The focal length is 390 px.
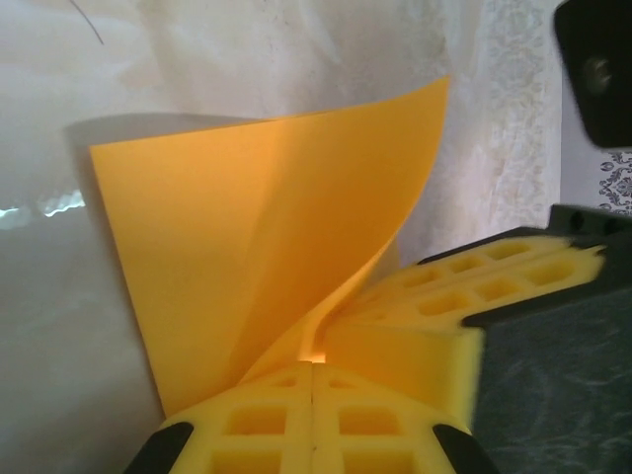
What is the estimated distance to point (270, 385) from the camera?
7.7 centimetres

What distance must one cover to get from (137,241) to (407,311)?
5.2 centimetres

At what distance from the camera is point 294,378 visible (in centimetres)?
8.1

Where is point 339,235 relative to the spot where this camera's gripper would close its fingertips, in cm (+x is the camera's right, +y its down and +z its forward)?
(0.7, -3.6, 1.4)

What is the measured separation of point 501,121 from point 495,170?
0.107 feet

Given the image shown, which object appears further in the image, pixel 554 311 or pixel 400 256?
pixel 400 256

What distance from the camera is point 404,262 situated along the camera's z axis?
149 millimetres

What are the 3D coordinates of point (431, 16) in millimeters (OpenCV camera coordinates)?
(49, -91, 156)

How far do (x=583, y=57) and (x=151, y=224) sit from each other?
4.03 inches

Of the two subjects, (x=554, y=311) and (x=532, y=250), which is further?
(x=532, y=250)

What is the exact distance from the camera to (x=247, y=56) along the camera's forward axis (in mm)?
84

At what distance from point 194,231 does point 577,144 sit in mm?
630

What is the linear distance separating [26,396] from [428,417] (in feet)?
0.205

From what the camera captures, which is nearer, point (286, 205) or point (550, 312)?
point (550, 312)

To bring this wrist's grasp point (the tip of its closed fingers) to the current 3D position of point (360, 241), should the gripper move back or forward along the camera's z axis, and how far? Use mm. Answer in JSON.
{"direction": "forward", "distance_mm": 22}

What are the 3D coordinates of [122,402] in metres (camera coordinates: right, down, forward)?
(-0.033, 0.028, 0.067)

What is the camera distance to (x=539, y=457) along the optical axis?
0.233ft

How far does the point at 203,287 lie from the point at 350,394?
3.5cm

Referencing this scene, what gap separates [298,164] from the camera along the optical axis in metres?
0.094

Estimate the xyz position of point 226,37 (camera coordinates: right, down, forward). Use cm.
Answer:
(-1.7, -4.2, 7.9)

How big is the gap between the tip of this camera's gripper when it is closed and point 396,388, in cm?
2.4

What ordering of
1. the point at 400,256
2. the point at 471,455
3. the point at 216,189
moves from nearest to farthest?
the point at 471,455
the point at 216,189
the point at 400,256

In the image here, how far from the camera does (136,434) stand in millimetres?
69

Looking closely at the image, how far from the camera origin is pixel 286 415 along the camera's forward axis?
0.068 metres

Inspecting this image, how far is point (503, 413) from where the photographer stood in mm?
69

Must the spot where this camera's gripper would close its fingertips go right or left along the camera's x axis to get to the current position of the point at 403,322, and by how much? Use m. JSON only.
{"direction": "right", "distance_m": 0.017}

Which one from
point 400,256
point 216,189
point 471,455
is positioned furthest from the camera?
point 400,256
